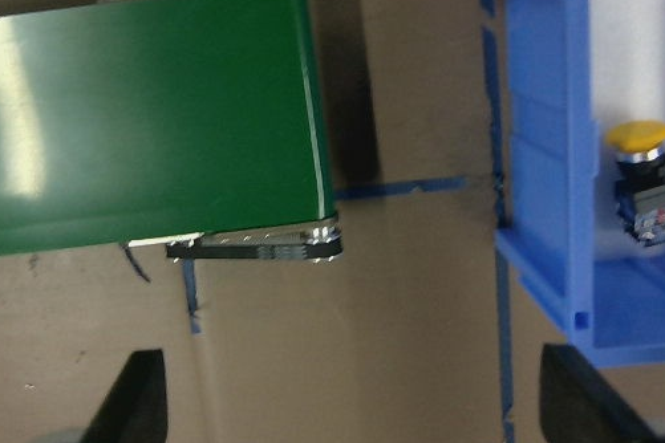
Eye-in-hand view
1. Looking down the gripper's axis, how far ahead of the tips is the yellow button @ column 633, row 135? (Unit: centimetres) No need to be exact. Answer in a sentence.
Measured along the approach axis, the fingertips are short of the yellow button @ column 633, row 135 by 25 cm.
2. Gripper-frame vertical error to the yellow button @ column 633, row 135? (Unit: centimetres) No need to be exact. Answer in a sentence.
For the arm to point straight at the yellow button @ column 633, row 135, its up/down shift in the gripper's frame is 3 cm up.
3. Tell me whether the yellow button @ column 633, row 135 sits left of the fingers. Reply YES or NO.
NO.
